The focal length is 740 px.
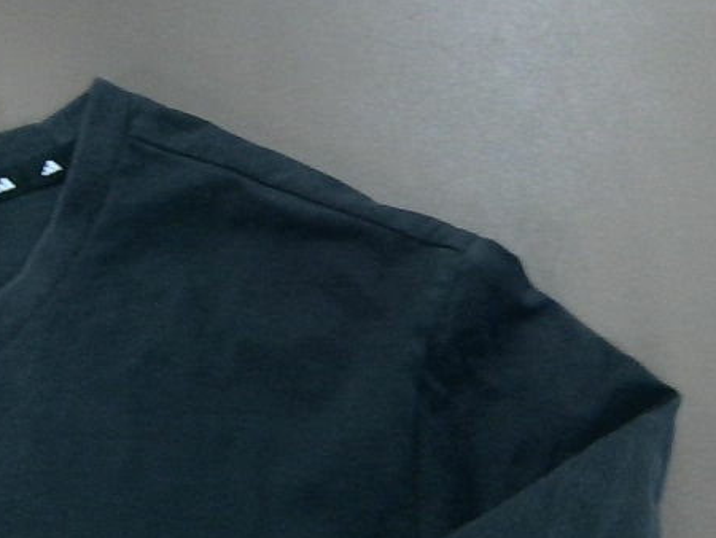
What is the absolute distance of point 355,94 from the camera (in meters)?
0.265

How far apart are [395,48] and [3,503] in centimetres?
20.8

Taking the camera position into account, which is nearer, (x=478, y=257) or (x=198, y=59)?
(x=478, y=257)

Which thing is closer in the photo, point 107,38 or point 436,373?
point 436,373

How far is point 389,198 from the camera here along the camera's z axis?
0.845ft

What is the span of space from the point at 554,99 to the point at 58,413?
0.668 ft

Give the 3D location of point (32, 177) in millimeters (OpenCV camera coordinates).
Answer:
(-117, -33, 262)

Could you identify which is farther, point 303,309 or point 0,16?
point 0,16

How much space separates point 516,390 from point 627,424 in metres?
0.035

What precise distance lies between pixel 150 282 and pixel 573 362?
0.477 feet

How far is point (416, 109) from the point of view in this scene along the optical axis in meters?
0.263

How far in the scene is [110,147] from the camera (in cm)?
25.6

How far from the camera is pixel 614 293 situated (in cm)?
25.0

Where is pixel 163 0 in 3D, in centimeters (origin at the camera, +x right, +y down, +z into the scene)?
(-7.3, -10.1, 27.3)

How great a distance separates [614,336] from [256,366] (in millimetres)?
120

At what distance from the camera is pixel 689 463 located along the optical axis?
240 mm

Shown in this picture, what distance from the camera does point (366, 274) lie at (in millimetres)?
250

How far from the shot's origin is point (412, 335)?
246mm

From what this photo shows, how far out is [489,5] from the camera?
26.9cm

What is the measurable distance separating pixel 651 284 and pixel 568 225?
33 millimetres

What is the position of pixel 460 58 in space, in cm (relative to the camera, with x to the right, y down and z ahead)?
(3.7, -7.6, 26.6)
